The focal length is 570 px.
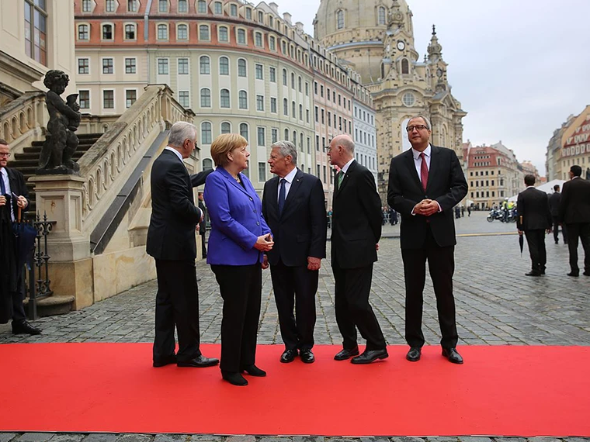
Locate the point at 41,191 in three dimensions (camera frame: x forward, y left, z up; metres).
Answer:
(7.91, 3.52, 0.42)

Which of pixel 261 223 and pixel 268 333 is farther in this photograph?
pixel 268 333

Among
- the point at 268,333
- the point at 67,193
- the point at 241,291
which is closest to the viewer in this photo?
the point at 241,291

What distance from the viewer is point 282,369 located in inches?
193

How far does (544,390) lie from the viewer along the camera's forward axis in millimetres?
4234

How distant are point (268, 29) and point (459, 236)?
41319 millimetres

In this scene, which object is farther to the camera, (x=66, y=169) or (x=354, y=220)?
(x=66, y=169)

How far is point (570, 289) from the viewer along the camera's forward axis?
30.4ft

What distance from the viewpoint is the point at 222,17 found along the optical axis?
5819cm

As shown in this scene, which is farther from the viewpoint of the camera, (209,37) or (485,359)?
(209,37)

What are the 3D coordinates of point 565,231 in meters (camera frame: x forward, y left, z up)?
(17.72, -8.26, -0.32)

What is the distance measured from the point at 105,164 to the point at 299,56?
2410 inches

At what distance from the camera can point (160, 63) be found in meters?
57.4

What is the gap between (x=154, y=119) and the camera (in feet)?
42.1

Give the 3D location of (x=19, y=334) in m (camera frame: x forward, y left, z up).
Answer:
(6.38, 3.08, -1.27)

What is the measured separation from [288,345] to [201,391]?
110 centimetres

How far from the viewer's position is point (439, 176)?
17.2ft

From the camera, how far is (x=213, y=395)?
13.8 ft

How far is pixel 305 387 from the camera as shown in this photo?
4.37 m

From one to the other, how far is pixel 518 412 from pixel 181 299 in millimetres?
2806

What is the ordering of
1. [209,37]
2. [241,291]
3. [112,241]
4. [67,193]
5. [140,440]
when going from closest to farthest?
[140,440] < [241,291] < [67,193] < [112,241] < [209,37]

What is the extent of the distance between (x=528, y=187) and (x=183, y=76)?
1993 inches

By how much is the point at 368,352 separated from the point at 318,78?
7097cm
